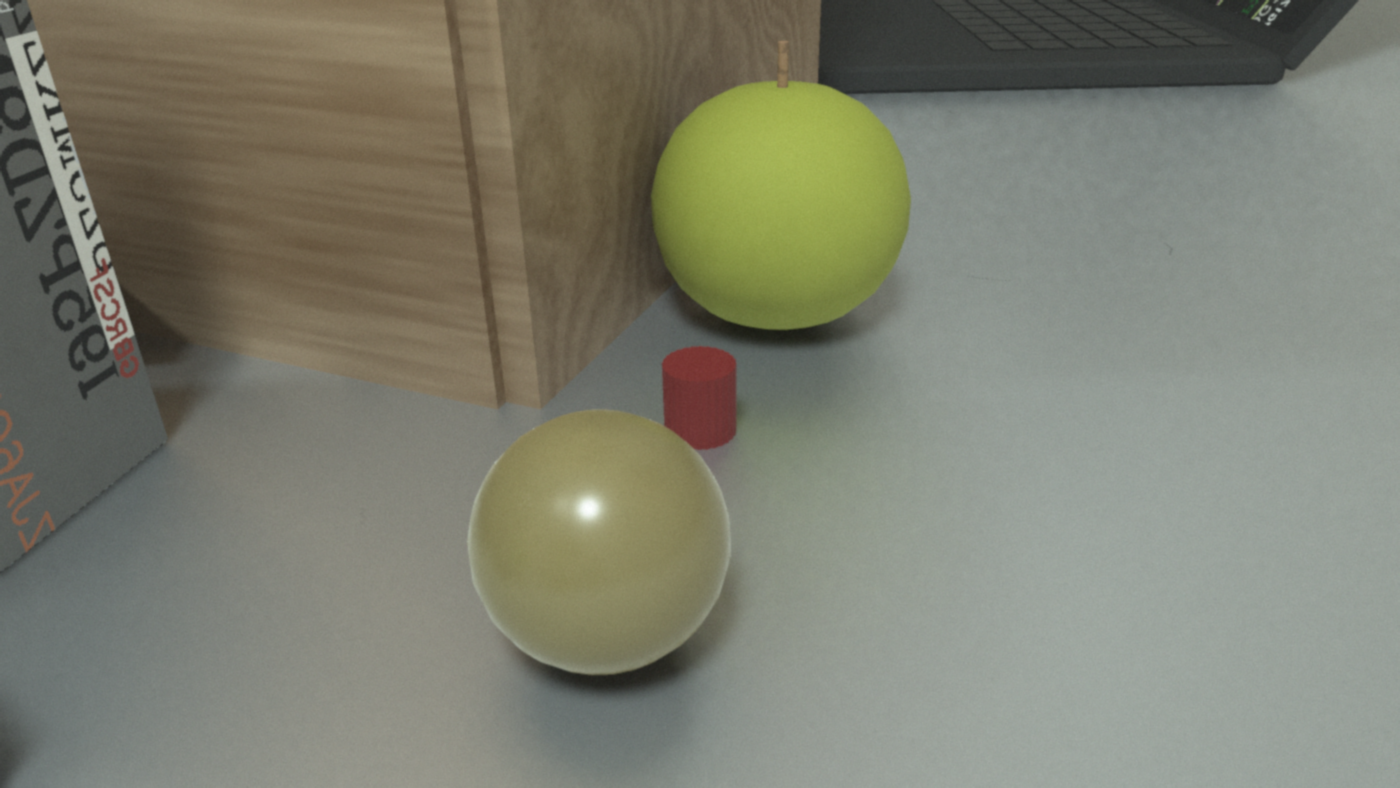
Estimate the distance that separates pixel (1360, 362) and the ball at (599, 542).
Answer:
Approx. 0.201 m.
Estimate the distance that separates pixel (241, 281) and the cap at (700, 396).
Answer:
Approx. 0.117 m.
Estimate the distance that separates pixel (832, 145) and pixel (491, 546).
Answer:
Approx. 0.128 m.
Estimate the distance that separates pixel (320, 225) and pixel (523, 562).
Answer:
Approx. 0.120 m.
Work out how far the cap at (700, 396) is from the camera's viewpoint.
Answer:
Approx. 0.212 m.
